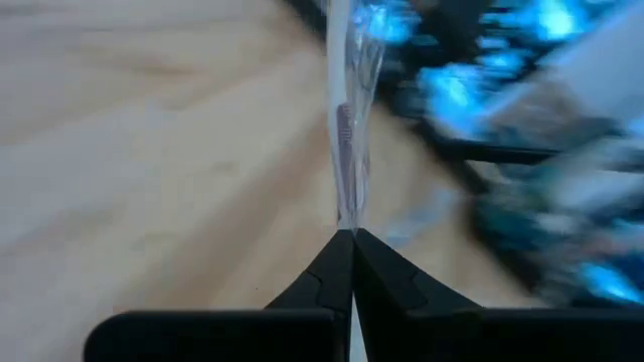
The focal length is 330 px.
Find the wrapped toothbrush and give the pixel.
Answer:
(348, 217)

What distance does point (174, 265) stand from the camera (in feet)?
0.57

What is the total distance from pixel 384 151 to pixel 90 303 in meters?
0.33

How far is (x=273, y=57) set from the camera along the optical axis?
14.07 inches

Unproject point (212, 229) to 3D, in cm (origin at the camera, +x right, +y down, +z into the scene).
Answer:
(-6.8, 2.8, 19.9)

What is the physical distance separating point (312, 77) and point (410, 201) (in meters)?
0.18

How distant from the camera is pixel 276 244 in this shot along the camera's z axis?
0.22 metres

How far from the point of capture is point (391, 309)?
6.3 centimetres

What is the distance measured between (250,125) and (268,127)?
0.062 ft

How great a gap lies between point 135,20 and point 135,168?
0.14 m

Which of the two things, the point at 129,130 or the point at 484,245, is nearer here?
the point at 129,130

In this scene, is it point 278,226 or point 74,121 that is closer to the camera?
point 74,121

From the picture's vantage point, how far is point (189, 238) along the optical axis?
0.614 feet

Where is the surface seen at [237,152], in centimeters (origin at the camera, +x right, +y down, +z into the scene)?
(-6.6, -2.4, 24.8)

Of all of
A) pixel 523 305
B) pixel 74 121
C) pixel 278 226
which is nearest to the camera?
pixel 74 121

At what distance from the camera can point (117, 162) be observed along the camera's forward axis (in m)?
0.18

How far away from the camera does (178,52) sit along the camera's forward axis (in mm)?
267

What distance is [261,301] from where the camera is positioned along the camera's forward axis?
194 millimetres
